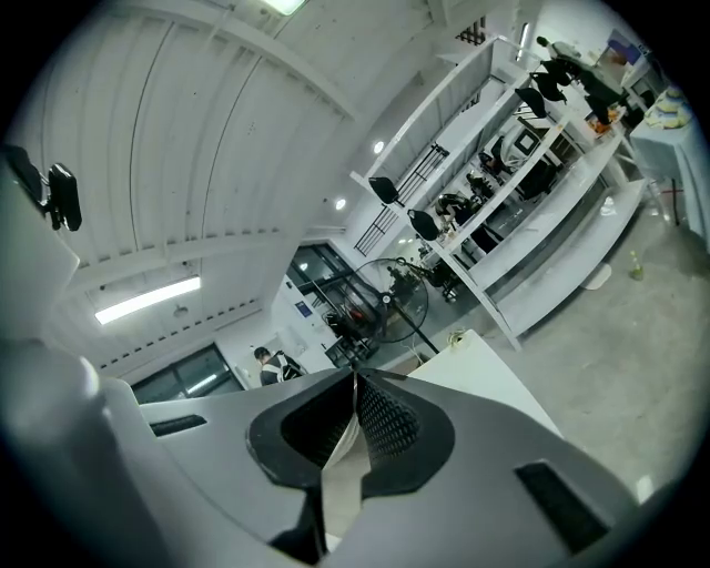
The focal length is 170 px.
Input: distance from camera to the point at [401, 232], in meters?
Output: Its depth is about 7.05 meters.
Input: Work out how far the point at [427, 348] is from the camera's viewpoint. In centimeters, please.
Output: Around 198 centimeters.
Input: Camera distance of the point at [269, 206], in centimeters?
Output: 192 centimeters, roughly.
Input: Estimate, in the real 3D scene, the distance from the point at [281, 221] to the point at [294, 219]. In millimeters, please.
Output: About 203 millimeters, straight-line.
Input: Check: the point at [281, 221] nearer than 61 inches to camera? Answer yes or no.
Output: no
